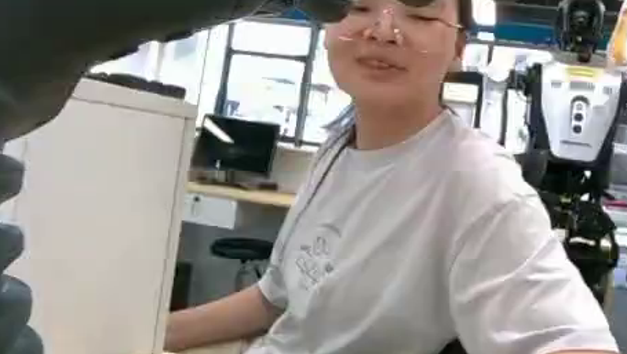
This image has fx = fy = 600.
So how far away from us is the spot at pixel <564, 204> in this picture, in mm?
1920 millimeters
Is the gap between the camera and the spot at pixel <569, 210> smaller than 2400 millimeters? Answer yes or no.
yes
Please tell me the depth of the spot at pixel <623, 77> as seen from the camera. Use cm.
179.6 centimeters
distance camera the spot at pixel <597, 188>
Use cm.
191.2 centimeters
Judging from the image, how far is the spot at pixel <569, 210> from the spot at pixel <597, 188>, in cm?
12.3 centimeters
